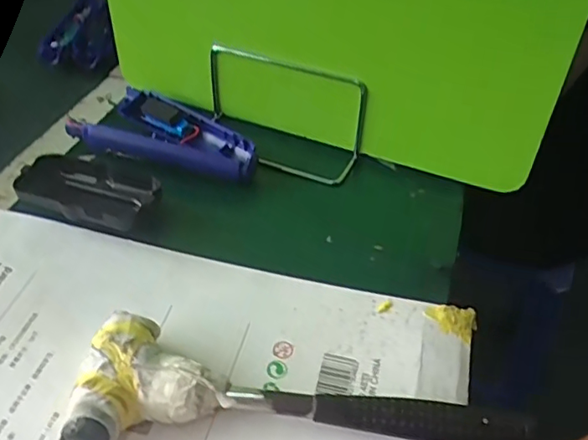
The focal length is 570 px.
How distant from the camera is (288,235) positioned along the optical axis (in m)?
0.496

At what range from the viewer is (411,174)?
499 mm

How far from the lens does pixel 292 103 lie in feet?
1.624

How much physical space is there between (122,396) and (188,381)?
0.036 m

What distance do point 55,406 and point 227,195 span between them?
215 mm

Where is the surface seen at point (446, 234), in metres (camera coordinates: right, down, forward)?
(0.124, 0.012, 0.464)

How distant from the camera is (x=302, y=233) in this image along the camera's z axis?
1.637 ft

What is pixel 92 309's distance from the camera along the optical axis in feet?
1.262

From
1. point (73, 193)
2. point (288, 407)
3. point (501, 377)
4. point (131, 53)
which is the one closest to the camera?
point (288, 407)

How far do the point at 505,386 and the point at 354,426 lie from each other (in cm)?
86.0

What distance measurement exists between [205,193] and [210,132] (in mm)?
68

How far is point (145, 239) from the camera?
1.436 ft

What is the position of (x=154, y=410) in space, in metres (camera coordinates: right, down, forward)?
(-0.076, 0.104, 0.313)

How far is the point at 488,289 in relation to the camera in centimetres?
92.6

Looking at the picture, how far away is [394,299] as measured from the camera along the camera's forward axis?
39.3 centimetres

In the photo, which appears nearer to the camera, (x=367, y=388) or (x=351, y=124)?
(x=367, y=388)

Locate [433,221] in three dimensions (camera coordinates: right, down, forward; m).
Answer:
(0.115, 0.001, 0.468)

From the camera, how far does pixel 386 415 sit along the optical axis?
31.7cm

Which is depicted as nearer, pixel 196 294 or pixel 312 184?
pixel 196 294

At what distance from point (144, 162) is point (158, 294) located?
0.141 m

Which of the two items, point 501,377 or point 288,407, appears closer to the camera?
point 288,407

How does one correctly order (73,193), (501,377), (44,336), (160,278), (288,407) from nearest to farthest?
(288,407) < (44,336) < (160,278) < (73,193) < (501,377)

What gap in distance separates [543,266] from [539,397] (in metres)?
0.351
